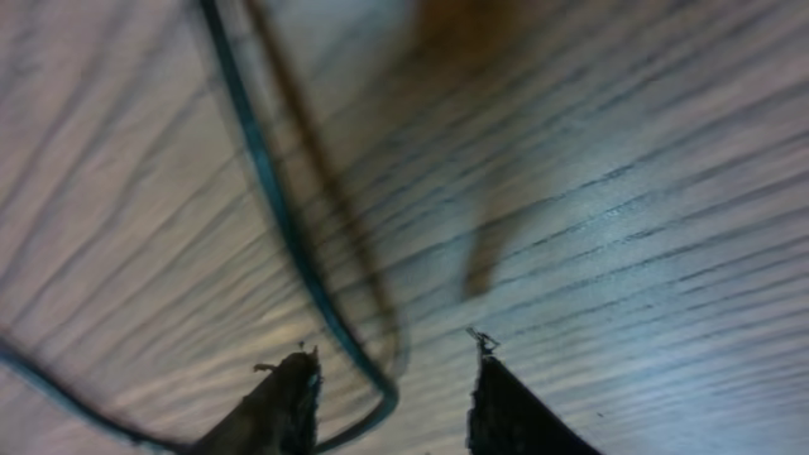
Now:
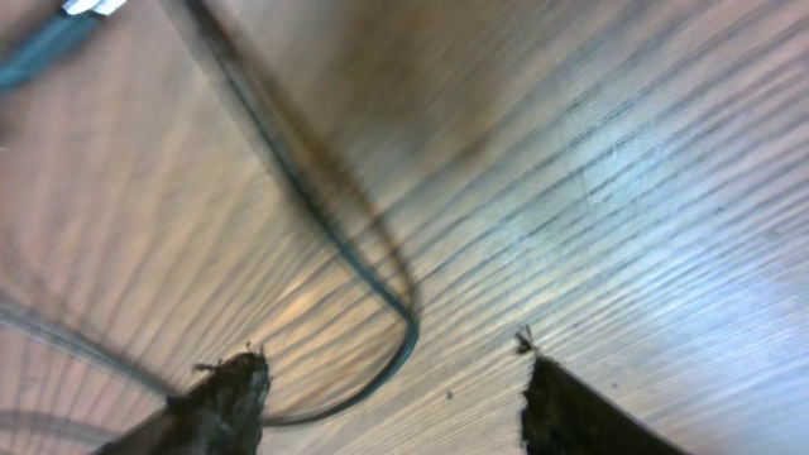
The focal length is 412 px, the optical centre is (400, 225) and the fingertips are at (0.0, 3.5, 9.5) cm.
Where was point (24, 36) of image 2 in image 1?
out of view
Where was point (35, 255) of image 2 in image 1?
out of view
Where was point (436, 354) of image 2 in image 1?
[430, 416]
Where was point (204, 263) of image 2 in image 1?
[167, 265]
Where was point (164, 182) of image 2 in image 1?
[141, 156]
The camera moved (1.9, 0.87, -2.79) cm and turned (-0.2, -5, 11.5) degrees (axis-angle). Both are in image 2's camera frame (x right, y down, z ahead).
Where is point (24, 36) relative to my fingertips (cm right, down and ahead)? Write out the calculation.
In image 1: out of view, so can't triangulate
Depth ~ 10.0 cm
Right of the camera ~ -9.2 cm
Down from the camera ~ -4.7 cm
Offset = (right, down, depth) - fingertips = (-9.2, -4.7, 10.0) - (0.0, 3.5, 9.5) = (-9.2, -8.2, 0.5) cm
Between the fingers? no
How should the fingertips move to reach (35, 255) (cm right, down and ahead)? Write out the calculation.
In image 1: out of view, so can't triangulate
Depth ~ 14.7 cm
Right of the camera ~ -13.2 cm
Down from the camera ~ 1.1 cm
Offset = (right, down, depth) - fingertips = (-13.2, 1.1, 14.7) - (0.0, 3.5, 9.5) = (-13.2, -2.4, 5.2) cm
Between the fingers? no
